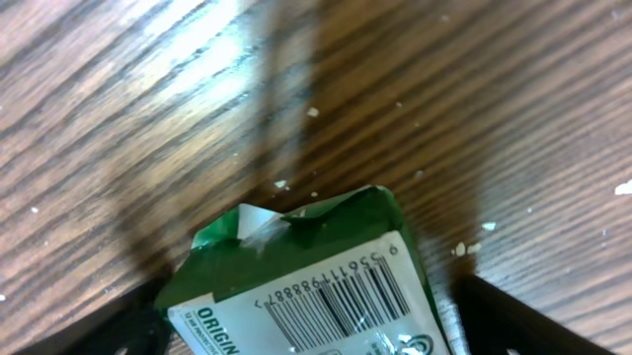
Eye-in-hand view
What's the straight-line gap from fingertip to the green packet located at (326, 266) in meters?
Approx. 0.040m
